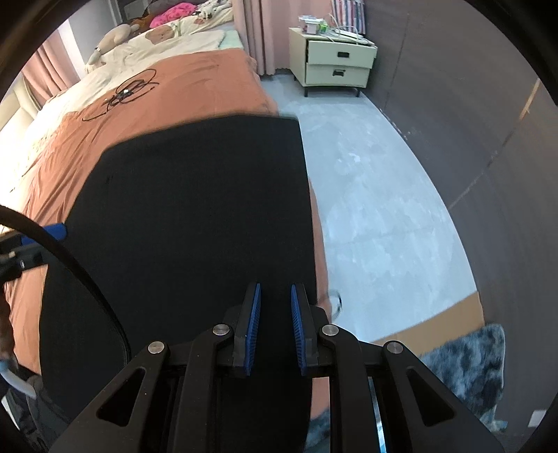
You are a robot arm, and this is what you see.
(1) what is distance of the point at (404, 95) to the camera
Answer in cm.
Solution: Roughly 93.8 cm.
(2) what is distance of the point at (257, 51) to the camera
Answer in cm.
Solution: Roughly 106.9 cm.
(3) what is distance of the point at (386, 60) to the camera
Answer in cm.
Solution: Roughly 90.9 cm.
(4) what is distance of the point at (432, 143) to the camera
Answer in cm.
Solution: Roughly 88.5 cm.
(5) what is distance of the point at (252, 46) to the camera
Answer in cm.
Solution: Roughly 103.8 cm.
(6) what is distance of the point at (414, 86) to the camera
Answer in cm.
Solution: Roughly 83.3 cm.
